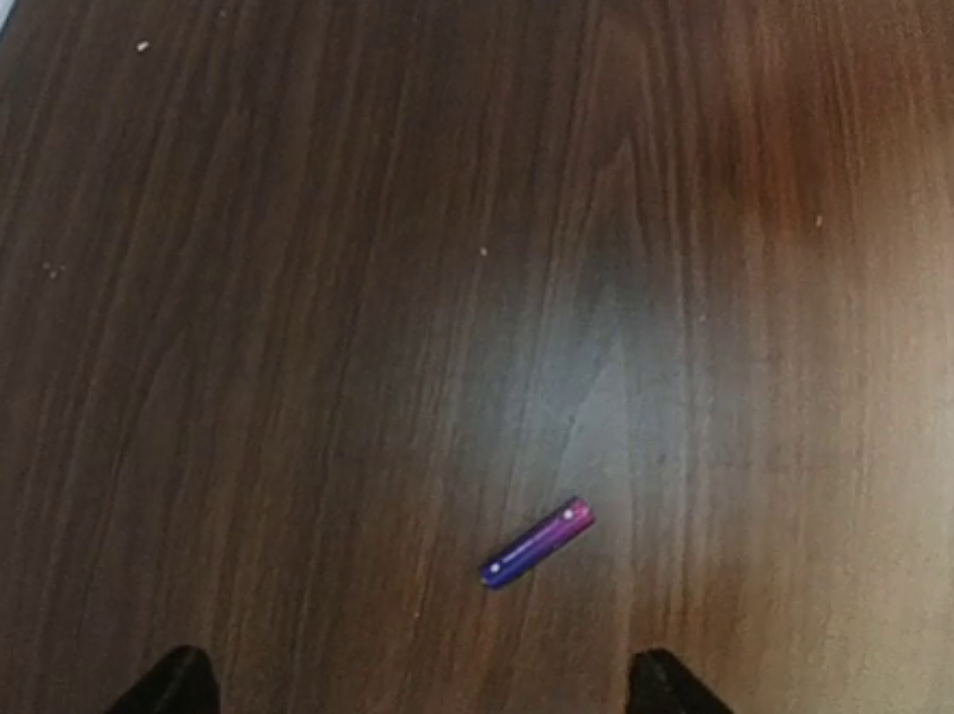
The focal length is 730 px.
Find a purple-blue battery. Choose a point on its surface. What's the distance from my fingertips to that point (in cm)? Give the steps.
Where the fingertips would meet: at (420, 689), depth ≈ 9.3 cm
Purple-blue battery: at (574, 516), depth ≈ 23.8 cm
Ahead = object depth − fingertip depth = 23.8 − 9.3 = 14.5 cm
Right of the fingertips ≈ 5.4 cm
Down from the fingertips ≈ 1.7 cm
Straight-line distance = √(ahead² + right² + down²) = √(14.5² + 5.4² + 1.7²) = 15.6 cm
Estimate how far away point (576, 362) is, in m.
0.26
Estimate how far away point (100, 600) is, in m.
0.29
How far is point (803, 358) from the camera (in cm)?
23.3
